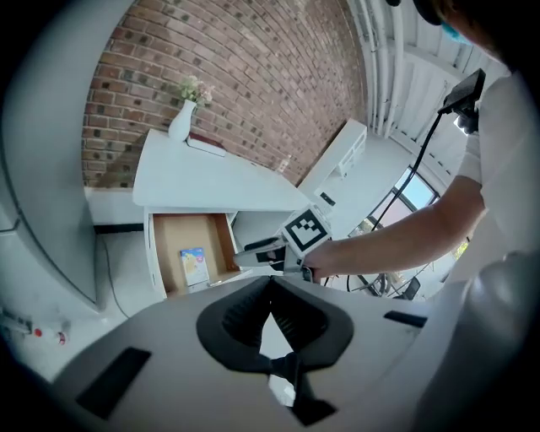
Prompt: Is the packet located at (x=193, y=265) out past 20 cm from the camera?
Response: Yes

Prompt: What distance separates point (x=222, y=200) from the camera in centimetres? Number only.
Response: 39.3

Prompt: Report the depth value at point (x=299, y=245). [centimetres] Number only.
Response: 19.7

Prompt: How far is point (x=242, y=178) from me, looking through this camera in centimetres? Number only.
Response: 65.4

